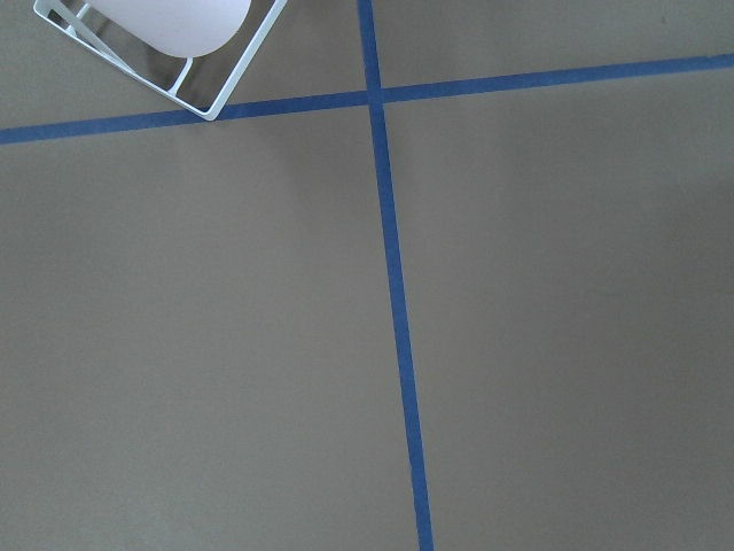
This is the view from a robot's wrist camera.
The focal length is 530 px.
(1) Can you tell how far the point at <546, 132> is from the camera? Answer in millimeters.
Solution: I'd estimate 366 mm.
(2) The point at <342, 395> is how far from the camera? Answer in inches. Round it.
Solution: The camera is 14 in from the point at <342, 395>.
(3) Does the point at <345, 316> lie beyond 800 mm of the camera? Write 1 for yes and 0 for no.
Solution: 0
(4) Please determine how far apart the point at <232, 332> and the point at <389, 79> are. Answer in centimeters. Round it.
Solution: Straight line: 20 cm.
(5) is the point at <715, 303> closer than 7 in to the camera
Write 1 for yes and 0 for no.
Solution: 0
